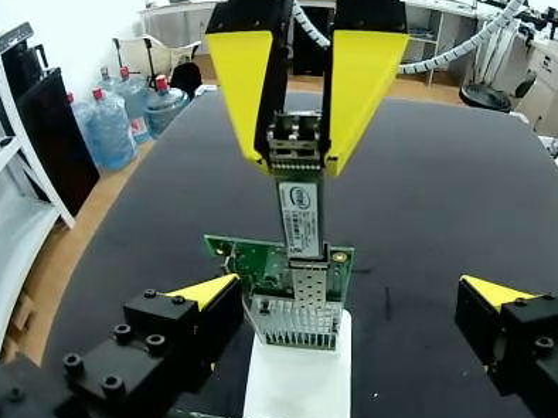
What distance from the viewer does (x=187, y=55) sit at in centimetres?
181.4

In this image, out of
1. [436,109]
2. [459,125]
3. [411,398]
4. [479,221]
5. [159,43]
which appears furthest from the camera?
[159,43]

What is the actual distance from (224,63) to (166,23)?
10.301ft

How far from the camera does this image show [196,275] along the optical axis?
0.290 m

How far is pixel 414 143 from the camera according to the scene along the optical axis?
1.334 feet

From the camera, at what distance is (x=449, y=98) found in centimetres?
208.5

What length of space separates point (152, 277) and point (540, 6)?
125.11 inches

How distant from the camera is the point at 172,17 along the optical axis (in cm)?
245.0

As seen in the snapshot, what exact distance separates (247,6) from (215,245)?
104 millimetres

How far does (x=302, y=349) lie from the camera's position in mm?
220

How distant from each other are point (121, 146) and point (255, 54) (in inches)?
69.76

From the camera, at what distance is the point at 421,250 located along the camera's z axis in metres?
0.283

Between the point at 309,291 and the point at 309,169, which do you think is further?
the point at 309,291

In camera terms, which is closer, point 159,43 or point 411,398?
point 411,398

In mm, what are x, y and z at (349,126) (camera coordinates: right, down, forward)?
(21, -26, 88)

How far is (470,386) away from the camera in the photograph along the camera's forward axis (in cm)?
18.1

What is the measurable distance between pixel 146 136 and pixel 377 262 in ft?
6.002

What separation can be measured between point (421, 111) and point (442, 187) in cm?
20.8

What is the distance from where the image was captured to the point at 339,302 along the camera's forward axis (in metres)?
0.153

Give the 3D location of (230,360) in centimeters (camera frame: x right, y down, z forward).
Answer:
(-4.7, 12.8, 22.8)

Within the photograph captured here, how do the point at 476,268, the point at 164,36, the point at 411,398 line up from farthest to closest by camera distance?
the point at 164,36
the point at 476,268
the point at 411,398

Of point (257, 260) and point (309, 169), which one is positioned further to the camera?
point (257, 260)

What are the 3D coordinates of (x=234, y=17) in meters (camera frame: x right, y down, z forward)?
(-0.021, -0.073, 0.099)
